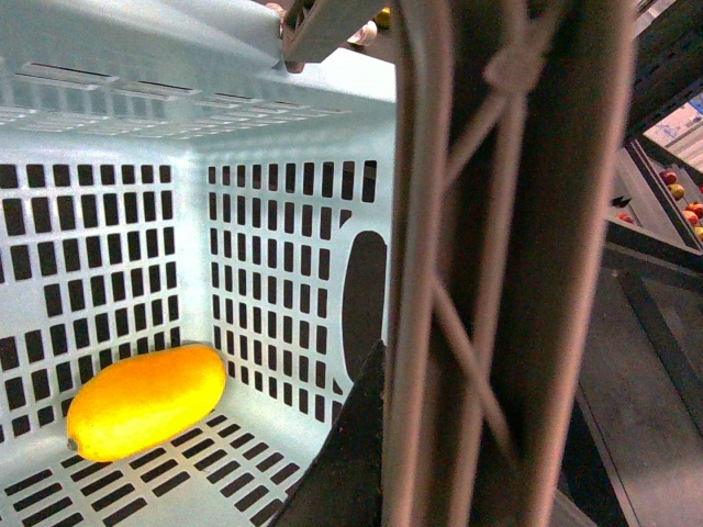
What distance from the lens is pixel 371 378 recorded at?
0.086 metres

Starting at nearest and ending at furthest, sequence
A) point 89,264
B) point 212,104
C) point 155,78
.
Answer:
1. point 155,78
2. point 212,104
3. point 89,264

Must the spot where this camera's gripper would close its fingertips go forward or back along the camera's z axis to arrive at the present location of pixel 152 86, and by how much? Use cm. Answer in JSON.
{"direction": "forward", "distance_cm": 4.4}

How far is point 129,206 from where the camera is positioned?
0.992 feet

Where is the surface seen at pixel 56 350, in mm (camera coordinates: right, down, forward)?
(-192, 53, 284)

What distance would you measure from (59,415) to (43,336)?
0.193 ft

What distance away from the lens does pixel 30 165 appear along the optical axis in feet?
0.823

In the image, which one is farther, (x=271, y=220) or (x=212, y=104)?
(x=271, y=220)

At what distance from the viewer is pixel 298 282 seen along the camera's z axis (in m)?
0.295

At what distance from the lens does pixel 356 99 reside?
17.7 centimetres

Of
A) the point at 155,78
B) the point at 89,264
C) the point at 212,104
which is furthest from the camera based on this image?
the point at 89,264

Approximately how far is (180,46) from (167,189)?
0.753ft

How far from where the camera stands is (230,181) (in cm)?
31.4

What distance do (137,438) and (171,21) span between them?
268mm

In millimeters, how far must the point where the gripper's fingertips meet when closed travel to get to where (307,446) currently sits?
240

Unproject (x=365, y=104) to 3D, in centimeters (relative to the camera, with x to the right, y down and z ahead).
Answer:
(0.6, -7.2, 19.1)

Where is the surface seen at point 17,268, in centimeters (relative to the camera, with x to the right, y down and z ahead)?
(-19.8, -0.1, 25.7)

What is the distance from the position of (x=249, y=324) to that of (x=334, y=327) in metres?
0.081

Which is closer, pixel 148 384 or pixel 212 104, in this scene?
pixel 212 104

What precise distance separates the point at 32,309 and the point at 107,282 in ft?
0.151

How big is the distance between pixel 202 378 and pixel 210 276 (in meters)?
0.079

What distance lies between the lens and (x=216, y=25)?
0.113 meters

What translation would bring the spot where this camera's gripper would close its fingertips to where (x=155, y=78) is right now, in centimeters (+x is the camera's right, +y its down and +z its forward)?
(-7.2, -7.8, 3.5)

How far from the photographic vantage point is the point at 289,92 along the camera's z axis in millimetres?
159

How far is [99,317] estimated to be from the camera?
0.302m

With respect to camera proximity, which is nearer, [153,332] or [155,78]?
[155,78]

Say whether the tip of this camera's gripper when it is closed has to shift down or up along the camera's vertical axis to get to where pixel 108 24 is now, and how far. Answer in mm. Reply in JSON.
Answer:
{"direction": "up", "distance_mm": 73}
